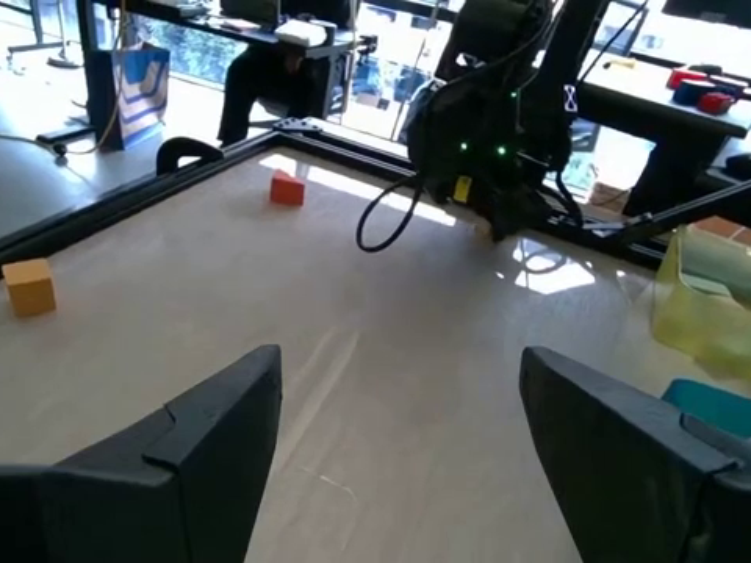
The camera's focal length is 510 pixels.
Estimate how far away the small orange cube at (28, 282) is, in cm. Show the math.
Physical size ≈ 4.1 cm
Edge pixels: (25, 262), (34, 314)
Apparent size = sqrt((34 - 25)^2 + (314 - 262)^2) = 53 px
Depth = focal length * physical size / apparent size = 510 * 4.1 / 53 = 39.5 cm
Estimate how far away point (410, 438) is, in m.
0.363
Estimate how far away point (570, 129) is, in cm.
60.0
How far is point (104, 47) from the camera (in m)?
2.688
